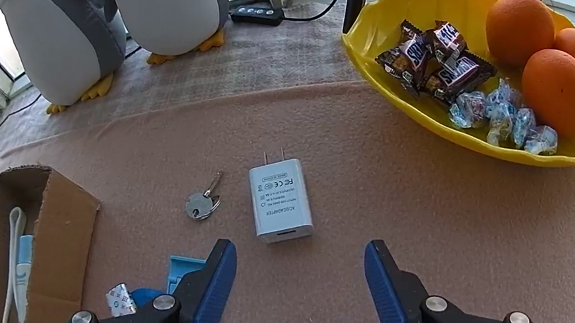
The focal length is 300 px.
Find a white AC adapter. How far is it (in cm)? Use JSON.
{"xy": [278, 186], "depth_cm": 18.5}
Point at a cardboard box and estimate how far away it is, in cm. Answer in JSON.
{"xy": [60, 212], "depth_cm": 17.7}
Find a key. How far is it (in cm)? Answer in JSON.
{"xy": [201, 204], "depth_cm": 21.0}
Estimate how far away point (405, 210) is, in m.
0.186
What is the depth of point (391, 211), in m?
0.187
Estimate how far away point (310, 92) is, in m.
0.245
